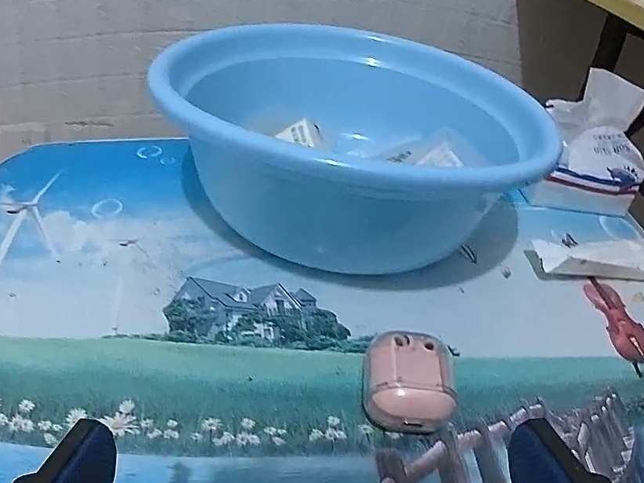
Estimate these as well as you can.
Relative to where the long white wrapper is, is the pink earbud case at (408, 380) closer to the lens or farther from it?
closer
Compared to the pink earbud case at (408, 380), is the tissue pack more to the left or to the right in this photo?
right
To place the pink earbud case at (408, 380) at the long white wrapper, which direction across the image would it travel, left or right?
right
